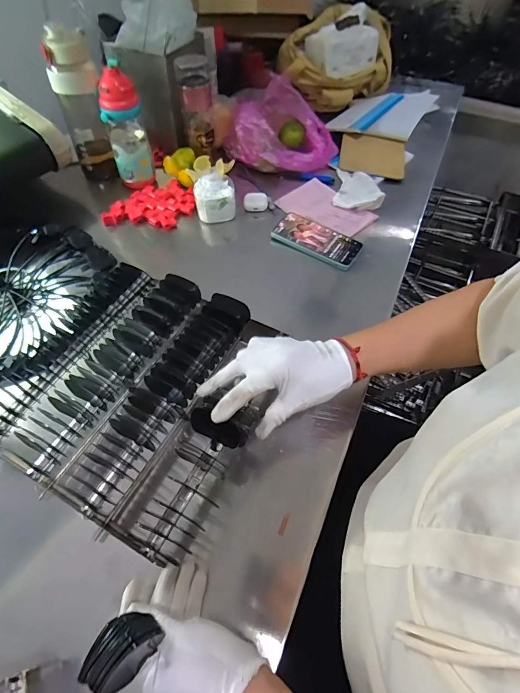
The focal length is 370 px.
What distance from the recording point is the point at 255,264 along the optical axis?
2.937ft

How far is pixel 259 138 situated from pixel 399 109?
1.394ft

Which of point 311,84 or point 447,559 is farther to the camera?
point 311,84

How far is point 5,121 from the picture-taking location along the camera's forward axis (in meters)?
0.681

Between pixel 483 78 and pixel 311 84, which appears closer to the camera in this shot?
pixel 311 84

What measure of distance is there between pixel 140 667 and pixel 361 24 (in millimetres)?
1234

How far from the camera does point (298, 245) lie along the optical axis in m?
0.678

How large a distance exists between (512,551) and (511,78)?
174.8 centimetres

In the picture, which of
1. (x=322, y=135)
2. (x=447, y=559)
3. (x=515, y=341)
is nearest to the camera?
(x=447, y=559)

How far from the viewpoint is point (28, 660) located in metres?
0.352

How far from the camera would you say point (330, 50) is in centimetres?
88.9

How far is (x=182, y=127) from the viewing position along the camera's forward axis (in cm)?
80.0

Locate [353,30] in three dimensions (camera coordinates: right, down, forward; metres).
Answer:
(0.220, -0.746, 0.894)

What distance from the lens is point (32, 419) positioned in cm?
51.1

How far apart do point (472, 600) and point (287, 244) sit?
582 mm

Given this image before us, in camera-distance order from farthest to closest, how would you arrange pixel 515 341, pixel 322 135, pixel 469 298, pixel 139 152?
pixel 322 135
pixel 139 152
pixel 469 298
pixel 515 341

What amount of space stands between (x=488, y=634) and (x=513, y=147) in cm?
149.2

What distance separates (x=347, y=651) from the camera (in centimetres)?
32.6

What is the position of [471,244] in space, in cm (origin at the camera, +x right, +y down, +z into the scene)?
(68.5, -33.1, 122.6)

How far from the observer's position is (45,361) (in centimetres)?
55.1

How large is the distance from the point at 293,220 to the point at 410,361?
40.2 centimetres

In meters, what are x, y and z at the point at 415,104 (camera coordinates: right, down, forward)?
(0.382, -0.599, 0.937)
